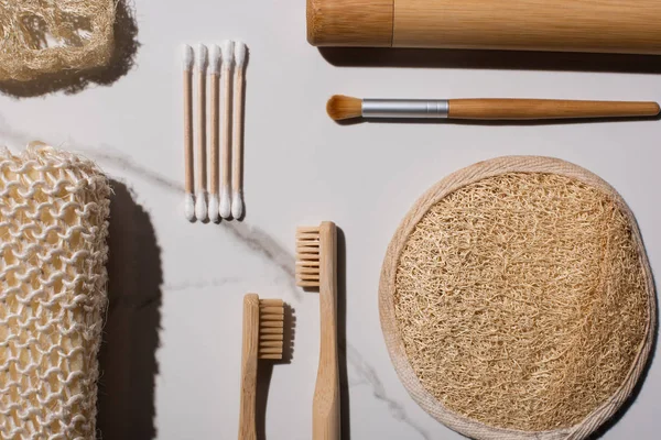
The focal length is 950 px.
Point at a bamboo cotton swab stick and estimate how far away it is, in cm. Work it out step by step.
Position in the image: (226, 130)
Edges: (226, 218), (228, 40)
Apparent size = √((228 - 226)² + (218 - 40)²) = 178 px
Actual size ≈ 7.5 cm
Depth = focal length · actual size / apparent size = 950 · 7.5 / 178 = 40.0 cm
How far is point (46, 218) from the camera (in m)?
0.363
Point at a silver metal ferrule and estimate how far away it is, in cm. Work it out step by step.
Position in the image: (405, 108)
Edges: (362, 108), (448, 108)
Apparent size = 448 - 362 = 86 px
Actual size ≈ 3.6 cm
Depth = focal length · actual size / apparent size = 950 · 3.6 / 86 = 39.8 cm
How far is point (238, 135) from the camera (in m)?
0.398
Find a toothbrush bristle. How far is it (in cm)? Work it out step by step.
Position in the image: (307, 256)
Edges: (307, 228), (307, 286)
Apparent size = 286 - 228 = 58 px
Actual size ≈ 2.4 cm
Depth = focal length · actual size / apparent size = 950 · 2.4 / 58 = 39.3 cm
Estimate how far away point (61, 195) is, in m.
0.364
